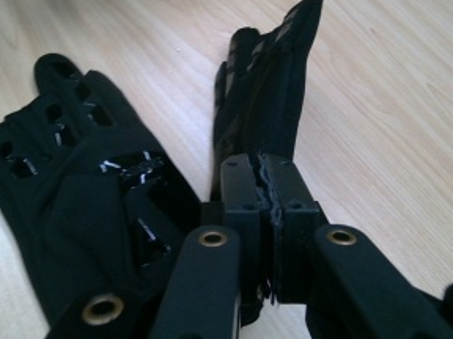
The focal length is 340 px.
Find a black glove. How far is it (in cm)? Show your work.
Location: (99, 206)
Edges: (14, 230), (175, 168)
Apparent size = √((175 − 14)² + (230 − 168)²) = 173 px
True size ≈ 9.4 cm
Depth = focal length × true size / apparent size = 340 × 9.4 / 173 = 18.5 cm
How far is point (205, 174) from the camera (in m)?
0.227
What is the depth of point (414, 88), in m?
0.303
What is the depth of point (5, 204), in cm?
18.6
